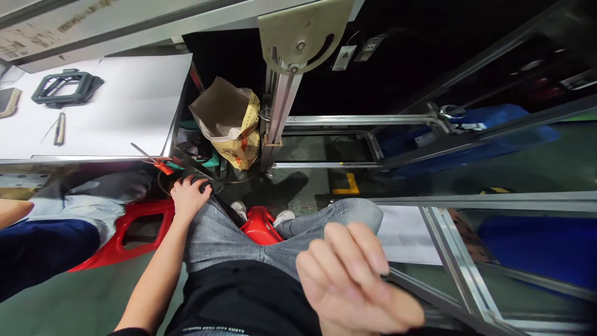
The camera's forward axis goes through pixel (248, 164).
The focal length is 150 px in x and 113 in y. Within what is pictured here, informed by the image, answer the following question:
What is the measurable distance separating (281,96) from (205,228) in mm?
469

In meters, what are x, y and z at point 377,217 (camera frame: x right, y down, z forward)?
(0.350, 0.191, 0.401)

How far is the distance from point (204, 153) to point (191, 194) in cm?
59.2

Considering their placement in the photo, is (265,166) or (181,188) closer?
(181,188)

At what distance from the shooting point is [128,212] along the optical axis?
76.8 centimetres

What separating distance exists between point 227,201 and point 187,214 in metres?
0.749

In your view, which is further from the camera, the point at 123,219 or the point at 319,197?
the point at 319,197

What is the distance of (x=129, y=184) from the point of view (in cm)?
68.2

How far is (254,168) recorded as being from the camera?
112.9 centimetres

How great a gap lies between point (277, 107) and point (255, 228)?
52.1 cm

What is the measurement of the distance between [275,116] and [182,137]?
0.891 metres

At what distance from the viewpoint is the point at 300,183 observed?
1.084 meters

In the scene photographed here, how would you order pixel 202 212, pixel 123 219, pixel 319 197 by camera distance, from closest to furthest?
pixel 202 212, pixel 123 219, pixel 319 197

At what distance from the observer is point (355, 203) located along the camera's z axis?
43.2 centimetres

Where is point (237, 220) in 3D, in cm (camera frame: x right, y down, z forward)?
(-5.2, 32.6, 65.4)

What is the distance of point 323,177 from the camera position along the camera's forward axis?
1.090 meters

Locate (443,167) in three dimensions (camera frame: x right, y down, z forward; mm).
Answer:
(1354, 23, 1023)

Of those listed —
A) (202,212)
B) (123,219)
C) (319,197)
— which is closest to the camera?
(202,212)

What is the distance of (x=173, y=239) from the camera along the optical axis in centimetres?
34.9

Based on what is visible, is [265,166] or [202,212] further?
[265,166]

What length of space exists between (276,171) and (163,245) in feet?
2.926

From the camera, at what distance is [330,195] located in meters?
1.060

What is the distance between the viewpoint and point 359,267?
0.370 ft
